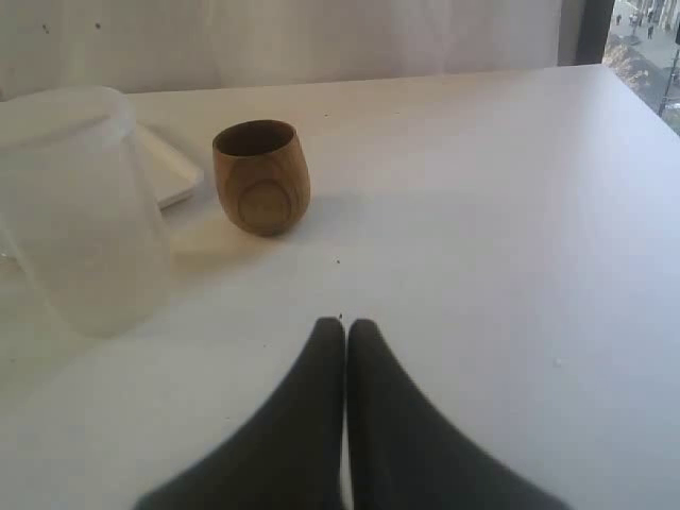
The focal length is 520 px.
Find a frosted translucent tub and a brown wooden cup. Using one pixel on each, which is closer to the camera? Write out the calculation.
Frosted translucent tub: pixel (79, 207), depth ≈ 31.7 cm
Brown wooden cup: pixel (261, 174), depth ≈ 42.0 cm
Depths: 31.7 < 42.0
Closer: frosted translucent tub
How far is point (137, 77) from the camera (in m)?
0.79
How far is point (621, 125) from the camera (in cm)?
57.5
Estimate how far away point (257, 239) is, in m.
0.47
